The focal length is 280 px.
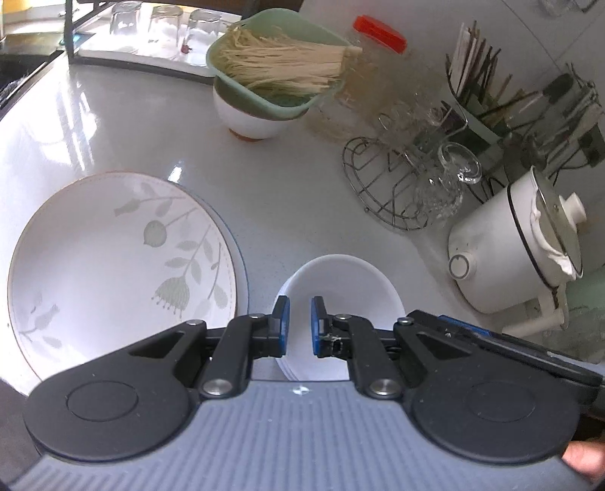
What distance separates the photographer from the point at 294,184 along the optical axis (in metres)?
0.337

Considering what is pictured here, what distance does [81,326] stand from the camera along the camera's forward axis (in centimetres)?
17.3

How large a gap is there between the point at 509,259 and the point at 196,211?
1.184 feet

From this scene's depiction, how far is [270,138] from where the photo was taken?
0.356 m

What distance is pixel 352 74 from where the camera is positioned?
0.346m

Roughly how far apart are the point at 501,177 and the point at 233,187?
65.1cm

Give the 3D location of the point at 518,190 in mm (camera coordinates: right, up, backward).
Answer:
(288, 63, -295)

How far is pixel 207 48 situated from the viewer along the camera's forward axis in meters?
0.355

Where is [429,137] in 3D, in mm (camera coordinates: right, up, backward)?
(175, 139, -348)

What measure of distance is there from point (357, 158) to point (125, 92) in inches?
13.79

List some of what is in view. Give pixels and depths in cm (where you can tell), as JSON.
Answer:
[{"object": "utensil holder", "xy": [480, 129], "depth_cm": 40.8}, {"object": "red-lidded jar", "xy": [363, 76], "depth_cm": 34.4}, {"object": "wire glass rack", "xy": [408, 189]}, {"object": "white electric pot", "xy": [522, 249], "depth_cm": 27.4}, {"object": "white bowl", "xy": [340, 287]}, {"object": "floral plate", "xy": [113, 264], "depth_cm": 19.9}]

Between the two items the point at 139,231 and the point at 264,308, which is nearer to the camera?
the point at 139,231

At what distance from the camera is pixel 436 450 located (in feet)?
0.124

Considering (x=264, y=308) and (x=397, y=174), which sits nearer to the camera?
(x=264, y=308)

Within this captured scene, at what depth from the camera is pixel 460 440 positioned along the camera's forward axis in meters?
0.038

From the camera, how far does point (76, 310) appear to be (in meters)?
0.176

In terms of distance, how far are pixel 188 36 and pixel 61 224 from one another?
34.6 cm
